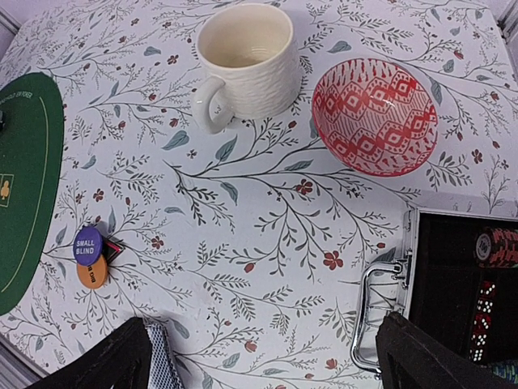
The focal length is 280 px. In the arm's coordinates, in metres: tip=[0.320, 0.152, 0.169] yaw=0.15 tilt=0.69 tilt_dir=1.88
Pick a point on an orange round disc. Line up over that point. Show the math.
Orange round disc: at (92, 275)
Going straight down, the gripper lands at: (285, 288)
Gap right in the picture ≈ -0.214 m
Gap up in the picture ≈ 0.004 m
Picture right, in the arm's axes = (cos(yaw), sin(yaw)) = (cos(0.15), sin(0.15)) = (0.989, 0.149)
Picture up, in the arm's axes = (-sin(yaw), cos(yaw)) = (-0.149, 0.989)
Move = gap right · picture right + gap up · picture up = -0.214 · (0.989, 0.149) + 0.004 · (-0.149, 0.989) = (-0.212, -0.028) m
Goal = tip + move = (0.320, 0.152) + (-0.212, -0.028) = (0.108, 0.124) m
Distance to move = √((-0.212)² + (-0.028)²) = 0.214 m
Lined up already (within 0.02 m)? 0.214 ≥ 0.02, so no
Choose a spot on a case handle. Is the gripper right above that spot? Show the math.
Case handle: at (392, 267)
Going straight down, the gripper lands at: (285, 288)
Gap right in the picture ≈ 0.096 m
Gap up in the picture ≈ 0.014 m
Picture right, in the arm's axes = (cos(yaw), sin(yaw)) = (cos(0.15), sin(0.15)) = (0.989, 0.149)
Picture up, in the arm's axes = (-sin(yaw), cos(yaw)) = (-0.149, 0.989)
Move = gap right · picture right + gap up · picture up = 0.096 · (0.989, 0.149) + 0.014 · (-0.149, 0.989) = (0.093, 0.028) m
Goal = tip + move = (0.320, 0.152) + (0.093, 0.028) = (0.413, 0.180) m
Distance to move = √(0.093² + 0.028²) = 0.097 m
Lined up (within 0.02 m)? 0.097 ≥ 0.02, so no
